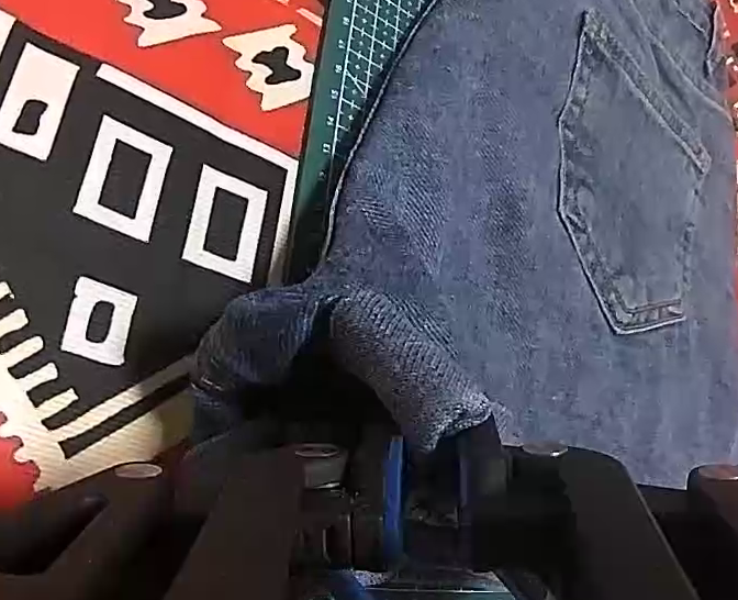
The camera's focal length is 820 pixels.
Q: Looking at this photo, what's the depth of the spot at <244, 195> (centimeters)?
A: 23.4
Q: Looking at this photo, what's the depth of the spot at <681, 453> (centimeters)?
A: 34.0
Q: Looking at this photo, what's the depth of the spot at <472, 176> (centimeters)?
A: 27.5
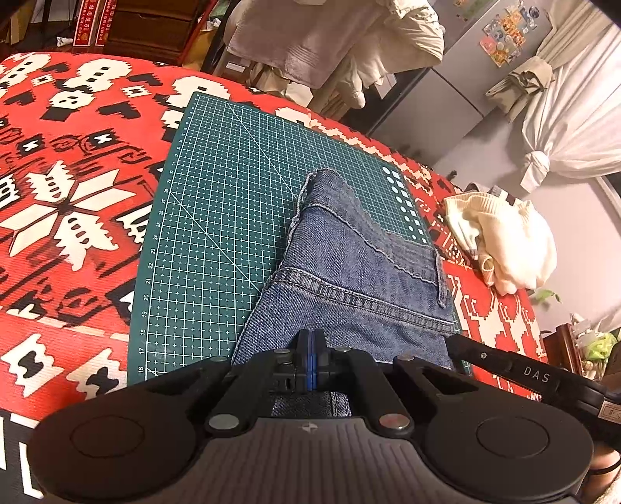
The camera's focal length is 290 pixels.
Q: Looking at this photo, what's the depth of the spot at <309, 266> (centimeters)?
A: 16.6
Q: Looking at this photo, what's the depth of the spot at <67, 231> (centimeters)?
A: 12.9
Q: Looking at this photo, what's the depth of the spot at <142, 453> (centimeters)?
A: 4.2
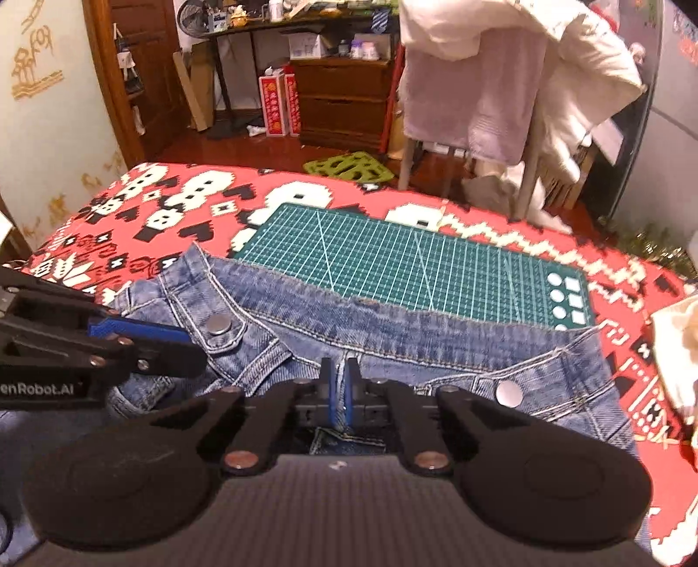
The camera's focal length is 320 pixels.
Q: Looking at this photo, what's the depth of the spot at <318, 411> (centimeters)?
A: 9.0
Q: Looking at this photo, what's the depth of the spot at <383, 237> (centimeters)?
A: 27.2
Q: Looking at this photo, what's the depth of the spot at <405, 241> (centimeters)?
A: 26.7
